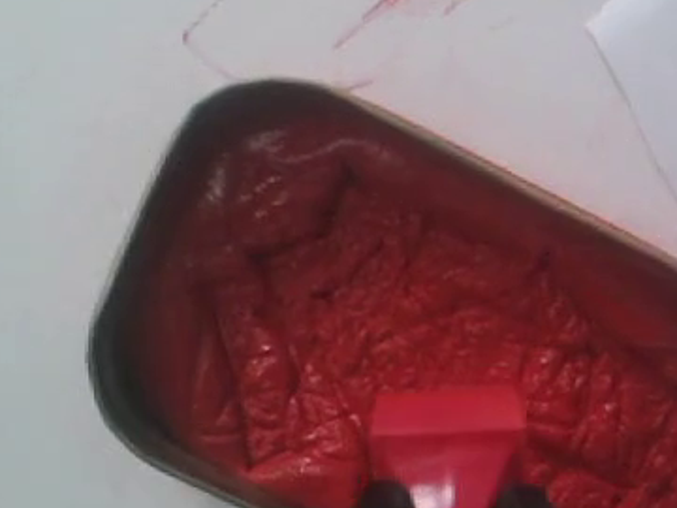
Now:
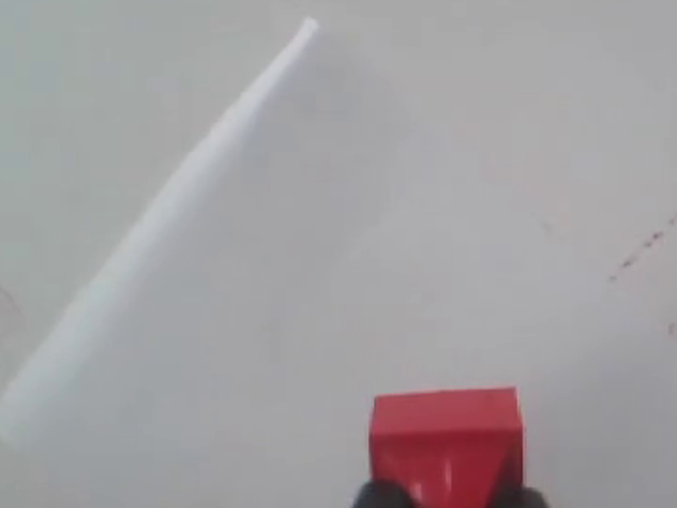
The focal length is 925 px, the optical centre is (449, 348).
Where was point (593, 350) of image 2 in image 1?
out of view
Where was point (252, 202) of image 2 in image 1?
out of view
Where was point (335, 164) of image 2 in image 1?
out of view
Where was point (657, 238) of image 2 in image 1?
out of view
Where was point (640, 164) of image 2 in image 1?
out of view
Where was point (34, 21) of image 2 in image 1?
out of view
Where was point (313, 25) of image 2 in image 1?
out of view
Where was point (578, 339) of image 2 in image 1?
out of view
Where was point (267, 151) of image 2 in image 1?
out of view
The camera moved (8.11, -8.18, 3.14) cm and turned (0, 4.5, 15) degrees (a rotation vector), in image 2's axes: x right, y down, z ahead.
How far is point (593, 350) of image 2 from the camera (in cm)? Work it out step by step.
Match in image 1: out of view, so can't triangulate
Depth ~ 17.7 cm
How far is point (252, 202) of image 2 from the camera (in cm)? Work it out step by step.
Match in image 1: out of view, so can't triangulate
Depth ~ 16.8 cm
